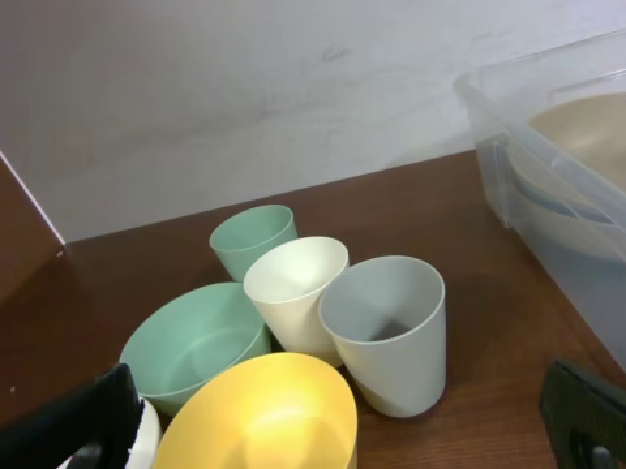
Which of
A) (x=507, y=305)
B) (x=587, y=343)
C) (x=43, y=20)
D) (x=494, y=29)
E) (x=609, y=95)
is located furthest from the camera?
(x=43, y=20)

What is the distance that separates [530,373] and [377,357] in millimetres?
117

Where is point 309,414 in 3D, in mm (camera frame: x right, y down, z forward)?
(-2, 123, 287)

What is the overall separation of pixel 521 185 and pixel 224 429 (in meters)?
0.281

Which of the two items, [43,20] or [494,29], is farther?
[43,20]

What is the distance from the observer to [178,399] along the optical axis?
28.3 centimetres

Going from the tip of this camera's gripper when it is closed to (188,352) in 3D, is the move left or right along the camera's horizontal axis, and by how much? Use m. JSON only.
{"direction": "left", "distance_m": 0.115}

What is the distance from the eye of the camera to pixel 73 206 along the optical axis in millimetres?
706

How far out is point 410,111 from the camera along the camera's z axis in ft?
1.864

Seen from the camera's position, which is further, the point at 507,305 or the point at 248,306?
the point at 248,306

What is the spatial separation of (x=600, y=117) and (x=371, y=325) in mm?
315

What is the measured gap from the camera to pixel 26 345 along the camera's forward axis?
1.615 ft

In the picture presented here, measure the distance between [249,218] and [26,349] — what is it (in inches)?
11.88

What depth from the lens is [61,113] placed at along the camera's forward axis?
0.629 metres

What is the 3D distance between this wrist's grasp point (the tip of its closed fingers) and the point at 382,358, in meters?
0.137

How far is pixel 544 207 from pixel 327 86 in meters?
0.358

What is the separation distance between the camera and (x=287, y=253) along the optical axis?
1.086 ft

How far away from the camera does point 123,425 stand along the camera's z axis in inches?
3.63

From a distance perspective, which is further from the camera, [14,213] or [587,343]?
[14,213]

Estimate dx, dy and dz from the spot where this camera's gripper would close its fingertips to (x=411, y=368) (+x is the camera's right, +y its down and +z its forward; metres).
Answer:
(0.049, 0.040, 0.136)

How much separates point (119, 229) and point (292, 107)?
0.361m

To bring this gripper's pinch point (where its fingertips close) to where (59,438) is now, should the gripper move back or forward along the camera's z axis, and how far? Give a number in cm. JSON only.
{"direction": "back", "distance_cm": 2.2}

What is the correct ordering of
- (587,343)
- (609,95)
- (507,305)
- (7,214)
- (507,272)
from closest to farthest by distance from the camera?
(587,343), (507,305), (507,272), (609,95), (7,214)

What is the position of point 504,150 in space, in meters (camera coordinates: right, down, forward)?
(0.156, -0.069, 0.335)

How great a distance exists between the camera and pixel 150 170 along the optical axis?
658mm

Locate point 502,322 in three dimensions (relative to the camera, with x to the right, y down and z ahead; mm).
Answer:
(143, 66, 308)

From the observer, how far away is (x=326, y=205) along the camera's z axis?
0.569 m
